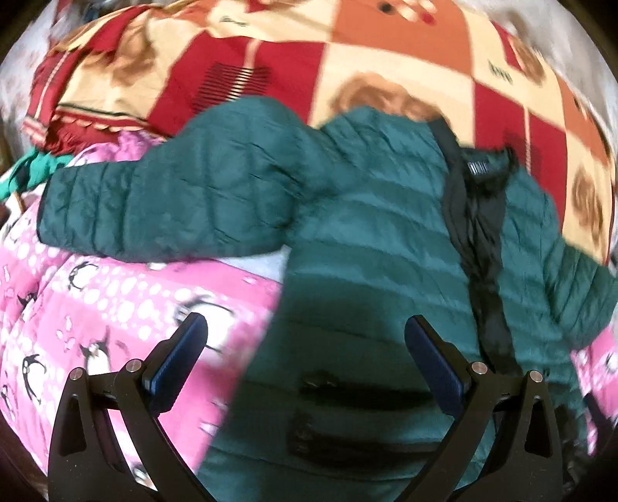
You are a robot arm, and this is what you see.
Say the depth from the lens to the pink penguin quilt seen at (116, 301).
That's 17.9 cm.
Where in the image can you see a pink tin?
I don't see the pink tin anywhere in the frame.
